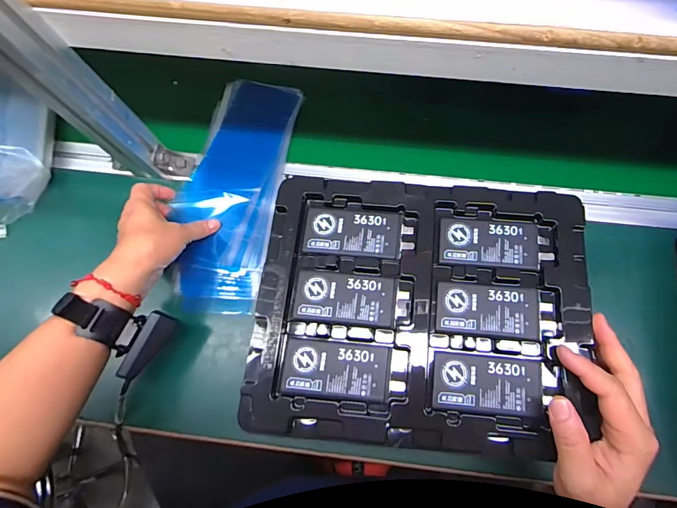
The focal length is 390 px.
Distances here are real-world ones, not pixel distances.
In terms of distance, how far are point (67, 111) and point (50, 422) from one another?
0.955ft

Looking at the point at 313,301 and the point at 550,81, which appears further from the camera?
the point at 550,81

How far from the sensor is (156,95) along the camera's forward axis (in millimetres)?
597

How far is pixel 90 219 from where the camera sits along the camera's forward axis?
60.3 centimetres

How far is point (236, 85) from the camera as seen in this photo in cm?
57.7

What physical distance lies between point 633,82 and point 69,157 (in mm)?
768

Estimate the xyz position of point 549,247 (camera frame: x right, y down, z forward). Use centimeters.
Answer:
(18.5, -0.5, 32.6)

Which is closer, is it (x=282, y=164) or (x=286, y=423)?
(x=286, y=423)

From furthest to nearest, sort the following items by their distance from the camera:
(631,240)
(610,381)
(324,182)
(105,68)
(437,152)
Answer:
(437,152)
(105,68)
(631,240)
(324,182)
(610,381)

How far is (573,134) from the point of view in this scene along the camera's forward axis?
1.968 feet

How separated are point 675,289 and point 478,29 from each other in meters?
0.38

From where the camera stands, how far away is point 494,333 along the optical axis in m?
0.31

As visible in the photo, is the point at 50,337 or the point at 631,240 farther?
the point at 631,240

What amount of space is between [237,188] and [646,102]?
568 millimetres

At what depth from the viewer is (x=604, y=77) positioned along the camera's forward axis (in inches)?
20.31

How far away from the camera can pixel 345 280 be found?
1.116ft

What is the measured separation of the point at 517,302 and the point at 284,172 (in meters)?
0.34

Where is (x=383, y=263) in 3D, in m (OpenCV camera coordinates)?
(0.041, 0.009, 0.341)

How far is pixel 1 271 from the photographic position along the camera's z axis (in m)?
0.56

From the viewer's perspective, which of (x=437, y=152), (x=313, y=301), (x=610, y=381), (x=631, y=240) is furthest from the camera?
(x=437, y=152)

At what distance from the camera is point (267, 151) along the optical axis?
53.4 cm

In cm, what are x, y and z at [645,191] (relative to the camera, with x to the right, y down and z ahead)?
(45.3, -9.2, 53.5)

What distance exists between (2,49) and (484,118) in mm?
614
